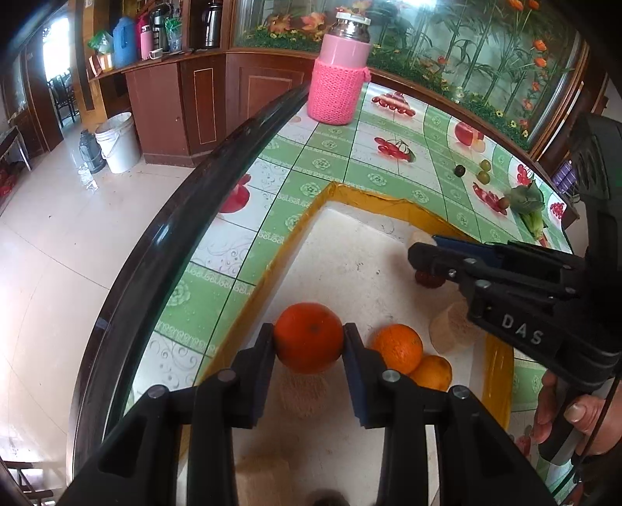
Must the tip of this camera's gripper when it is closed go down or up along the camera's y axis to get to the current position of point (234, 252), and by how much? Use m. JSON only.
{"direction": "up", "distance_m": 0.047}

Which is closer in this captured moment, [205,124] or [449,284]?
[449,284]

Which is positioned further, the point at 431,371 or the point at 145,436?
the point at 431,371

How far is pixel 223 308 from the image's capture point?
15.7 cm

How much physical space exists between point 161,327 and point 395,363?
0.156m

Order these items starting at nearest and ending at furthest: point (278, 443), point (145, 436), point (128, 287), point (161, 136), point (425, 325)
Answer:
point (145, 436) → point (278, 443) → point (128, 287) → point (425, 325) → point (161, 136)

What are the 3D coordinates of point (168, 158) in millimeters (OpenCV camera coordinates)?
(-884, -698, 1221)

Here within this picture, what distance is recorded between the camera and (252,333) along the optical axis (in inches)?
5.78

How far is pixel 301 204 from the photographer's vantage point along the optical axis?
0.219 meters

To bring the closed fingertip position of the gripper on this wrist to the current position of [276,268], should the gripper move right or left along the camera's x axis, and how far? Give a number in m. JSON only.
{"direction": "left", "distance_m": 0.018}

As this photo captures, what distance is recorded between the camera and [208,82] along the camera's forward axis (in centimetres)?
88.2

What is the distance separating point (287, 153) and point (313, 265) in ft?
0.503

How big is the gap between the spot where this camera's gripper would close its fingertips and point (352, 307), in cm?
5.4

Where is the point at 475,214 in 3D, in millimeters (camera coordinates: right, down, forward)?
(241, -77, 274)

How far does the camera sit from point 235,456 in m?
0.107

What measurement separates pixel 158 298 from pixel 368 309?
0.507 ft

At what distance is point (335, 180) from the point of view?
247 mm

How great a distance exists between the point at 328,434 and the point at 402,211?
0.180 m

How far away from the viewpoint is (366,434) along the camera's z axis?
0.126 metres

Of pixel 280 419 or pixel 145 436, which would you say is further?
pixel 280 419

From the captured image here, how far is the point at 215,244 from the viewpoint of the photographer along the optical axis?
181 mm

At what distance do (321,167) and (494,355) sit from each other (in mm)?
256

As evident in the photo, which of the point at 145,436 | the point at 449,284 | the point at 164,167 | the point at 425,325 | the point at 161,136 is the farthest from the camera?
the point at 164,167

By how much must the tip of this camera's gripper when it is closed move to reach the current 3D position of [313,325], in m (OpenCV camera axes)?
(0.003, -0.009, -0.028)

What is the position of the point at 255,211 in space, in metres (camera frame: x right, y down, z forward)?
(-0.046, -0.050, 0.205)

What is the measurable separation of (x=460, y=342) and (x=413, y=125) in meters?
0.435

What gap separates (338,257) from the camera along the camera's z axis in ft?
0.631
